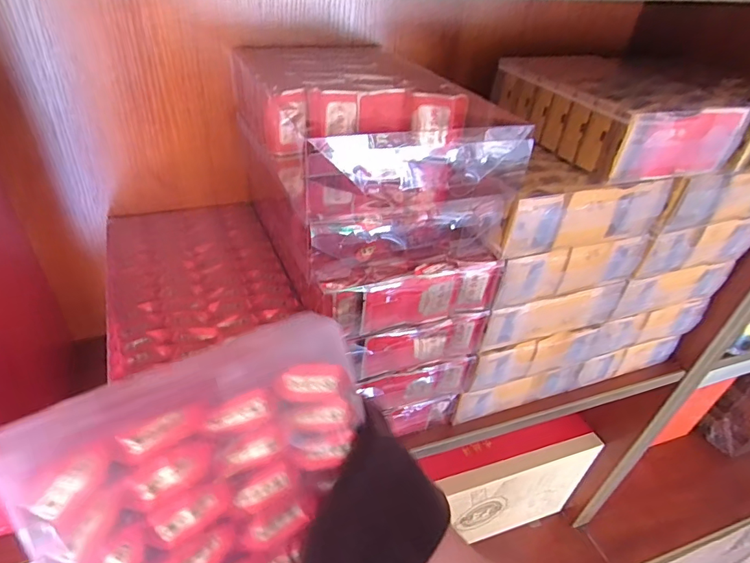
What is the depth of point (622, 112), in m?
0.42
